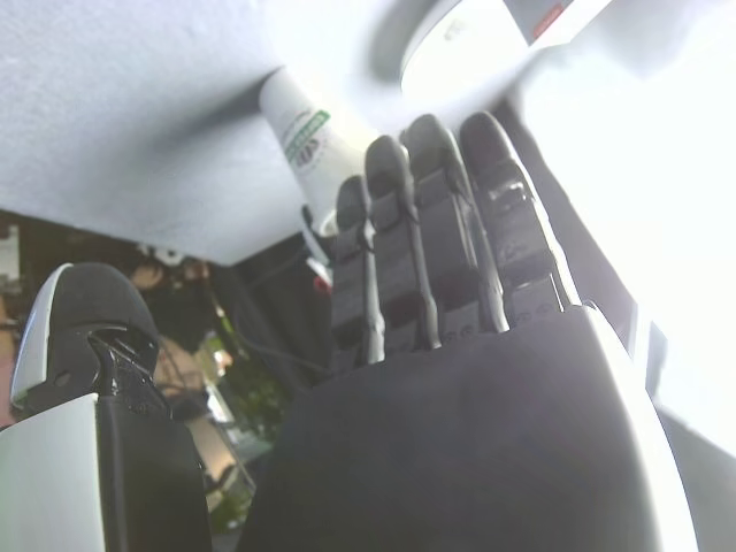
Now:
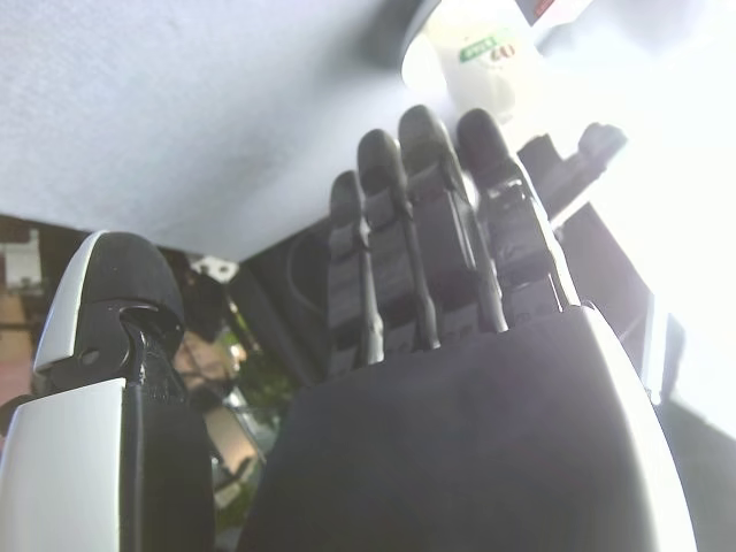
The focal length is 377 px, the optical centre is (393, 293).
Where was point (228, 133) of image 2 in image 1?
[231, 137]
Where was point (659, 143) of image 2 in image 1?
[644, 158]
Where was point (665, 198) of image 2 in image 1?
[649, 211]
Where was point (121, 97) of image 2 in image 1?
[132, 98]
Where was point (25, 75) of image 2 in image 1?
[43, 74]
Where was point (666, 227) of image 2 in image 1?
[649, 239]
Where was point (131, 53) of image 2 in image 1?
[146, 57]
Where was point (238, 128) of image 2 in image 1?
[242, 132]
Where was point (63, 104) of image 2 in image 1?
[76, 103]
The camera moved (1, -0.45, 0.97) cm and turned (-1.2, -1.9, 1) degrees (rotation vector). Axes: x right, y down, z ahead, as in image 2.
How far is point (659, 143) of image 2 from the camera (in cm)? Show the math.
Same point in image 1: (644, 158)
Lens distortion: small
Corrected for the turn = (644, 158) rotated by (1.2, 1.9, -1) degrees = (662, 141)
Parallax in x = 662 - 659 = 3 px, too small to triangulate
Estimated depth ≈ 54.0 cm
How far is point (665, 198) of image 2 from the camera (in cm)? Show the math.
Same point in image 1: (649, 211)
Lens distortion: small
Corrected for the turn = (649, 211) rotated by (1.2, 1.9, -1) degrees = (667, 196)
Parallax in x = 667 - 665 = 2 px, too small to triangulate
Estimated depth ≈ 57.2 cm
